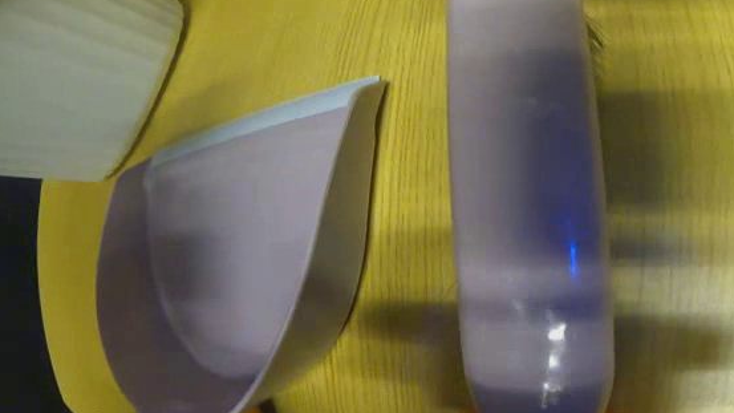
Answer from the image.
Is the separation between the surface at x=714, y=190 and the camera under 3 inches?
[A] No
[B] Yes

A

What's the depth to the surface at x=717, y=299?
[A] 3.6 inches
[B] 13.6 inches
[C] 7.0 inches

A

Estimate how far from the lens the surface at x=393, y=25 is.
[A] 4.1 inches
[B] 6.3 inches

B

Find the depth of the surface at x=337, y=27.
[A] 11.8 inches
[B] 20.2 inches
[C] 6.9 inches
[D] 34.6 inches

C

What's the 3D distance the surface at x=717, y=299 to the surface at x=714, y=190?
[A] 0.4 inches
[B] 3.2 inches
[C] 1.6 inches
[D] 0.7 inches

C

